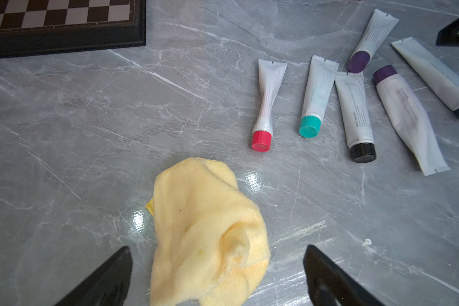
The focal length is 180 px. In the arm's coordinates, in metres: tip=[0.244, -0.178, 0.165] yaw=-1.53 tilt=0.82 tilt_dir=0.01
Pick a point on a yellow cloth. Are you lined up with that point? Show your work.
Yellow cloth: pixel (212, 251)
Going straight down, the gripper lands at: (217, 240)
Offset right in the picture: about -0.004 m
Offset up in the picture: about -0.011 m
Picture right, in the arm's axes = (cos(yaw), sin(yaw)) = (cos(-1.53), sin(-1.53)) = (0.041, -0.999)
Picture up, in the arm's axes = (-sin(yaw), cos(yaw)) = (0.999, 0.041)
Move = offset right * picture right + offset up * picture up = -0.004 * (0.041, -0.999) + (-0.011) * (0.999, 0.041) = (-0.011, 0.004) m
Goal = tip + move = (0.244, -0.178) + (-0.011, 0.004) = (0.233, -0.174) m
Distance to move = sqrt((-0.011)^2 + 0.004^2) = 0.012 m
Lined up (within 0.02 m)? 0.012 < 0.02, so yes
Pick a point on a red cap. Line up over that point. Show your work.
Red cap: pixel (262, 137)
Going straight down, the gripper lands at: (217, 240)
Offset right in the picture: about 0.063 m
Offset up in the picture: about 0.123 m
Picture right, in the arm's axes = (cos(yaw), sin(yaw)) = (cos(-1.53), sin(-1.53)) = (0.041, -0.999)
Picture up, in the arm's axes = (-sin(yaw), cos(yaw)) = (0.999, 0.041)
Move = offset right * picture right + offset up * picture up = 0.063 * (0.041, -0.999) + 0.123 * (0.999, 0.041) = (0.125, -0.058) m
Goal = tip + move = (0.244, -0.178) + (0.125, -0.058) = (0.369, -0.236) m
Distance to move = sqrt(0.125^2 + (-0.058)^2) = 0.138 m
Lined up before moving (within 0.02 m)? 0.138 >= 0.02, so no
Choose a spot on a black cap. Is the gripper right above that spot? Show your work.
Black cap: pixel (364, 154)
Going straight down, the gripper lands at: (217, 240)
Offset right in the picture: about 0.211 m
Offset up in the picture: about 0.103 m
Picture right, in the arm's axes = (cos(yaw), sin(yaw)) = (cos(-1.53), sin(-1.53)) = (0.041, -0.999)
Picture up, in the arm's axes = (-sin(yaw), cos(yaw)) = (0.999, 0.041)
Move = offset right * picture right + offset up * picture up = 0.211 * (0.041, -0.999) + 0.103 * (0.999, 0.041) = (0.112, -0.207) m
Goal = tip + move = (0.244, -0.178) + (0.112, -0.207) = (0.356, -0.385) m
Distance to move = sqrt(0.112^2 + (-0.207)^2) = 0.235 m
Lined up (within 0.02 m)? 0.235 >= 0.02, so no
